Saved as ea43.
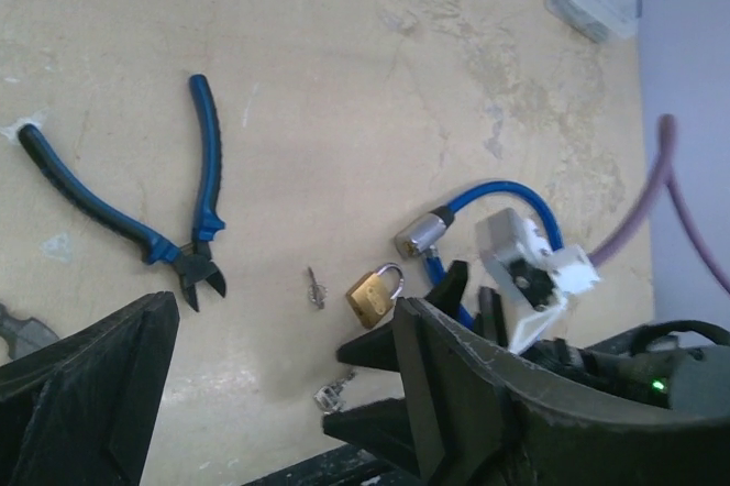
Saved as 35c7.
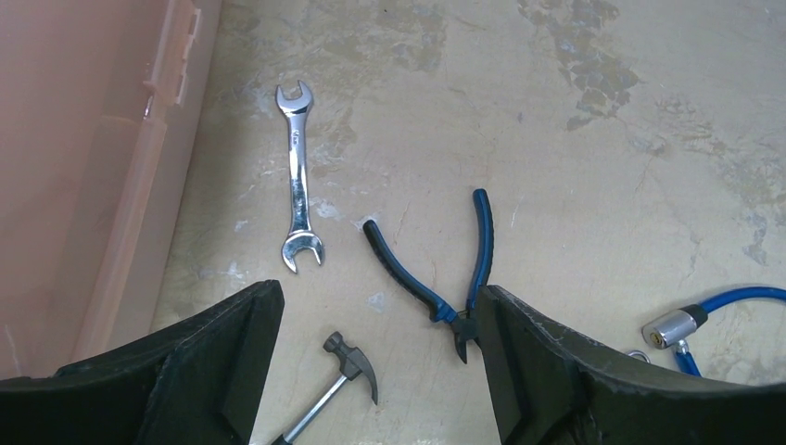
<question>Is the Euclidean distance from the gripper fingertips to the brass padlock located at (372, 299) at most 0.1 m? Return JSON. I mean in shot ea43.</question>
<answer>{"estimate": false}</answer>
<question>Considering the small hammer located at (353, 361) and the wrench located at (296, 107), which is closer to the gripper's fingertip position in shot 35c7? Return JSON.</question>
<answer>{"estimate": "small hammer"}</answer>
